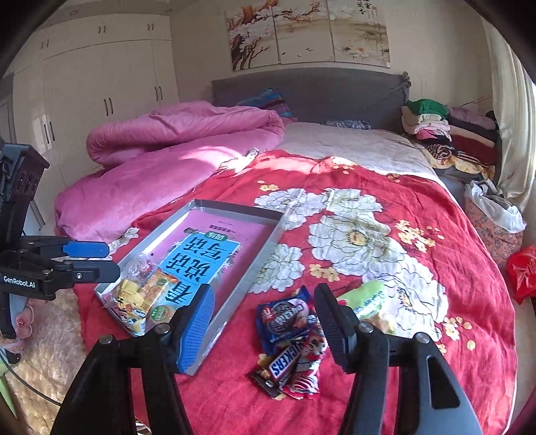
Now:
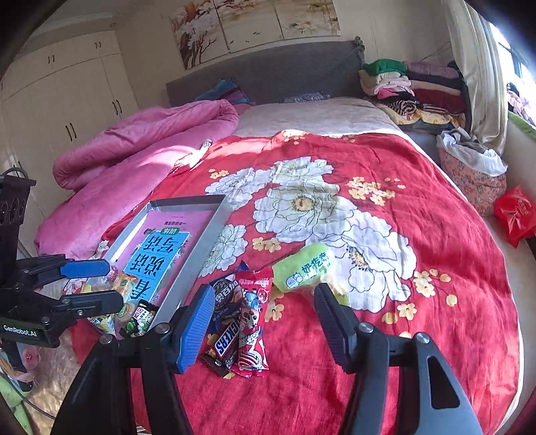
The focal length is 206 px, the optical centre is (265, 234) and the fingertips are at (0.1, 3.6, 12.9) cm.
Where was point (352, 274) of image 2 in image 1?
[399, 313]
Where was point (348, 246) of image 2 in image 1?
[399, 288]
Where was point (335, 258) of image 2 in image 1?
[388, 297]
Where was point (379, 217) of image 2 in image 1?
[423, 264]
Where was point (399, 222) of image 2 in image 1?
[439, 271]
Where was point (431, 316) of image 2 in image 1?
[454, 356]
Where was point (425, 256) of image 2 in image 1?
[455, 305]
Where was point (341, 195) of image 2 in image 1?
[392, 237]
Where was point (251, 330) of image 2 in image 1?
[317, 357]
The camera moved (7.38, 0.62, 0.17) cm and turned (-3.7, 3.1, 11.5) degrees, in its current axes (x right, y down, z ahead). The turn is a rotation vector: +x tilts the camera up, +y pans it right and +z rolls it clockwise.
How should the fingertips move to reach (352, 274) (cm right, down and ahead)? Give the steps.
In image 1: (399, 313)
Lens distortion: too large to triangulate
Depth by eye: about 21.7 cm
Right of the camera: about 9.9 cm
Down from the camera: about 4.5 cm
From the fingertips = (right, down, depth) - fingertips = (9.9, 4.5, 21.7) - (0.1, 3.6, 12.9) = (9.8, 0.9, 8.8) cm
Is that point where the fingertips would close? no
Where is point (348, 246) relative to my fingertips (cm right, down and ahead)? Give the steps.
In image 1: (399, 288)
Lens distortion: too large to triangulate
Depth by eye: about 23.8 cm
Right of the camera: about 10.2 cm
Down from the camera: about 1.5 cm
From the fingertips = (right, down, depth) - fingertips = (10.2, 1.5, 23.8) - (0.1, 3.6, 12.9) = (10.1, -2.1, 10.9) cm
Is that point where the fingertips would close? no
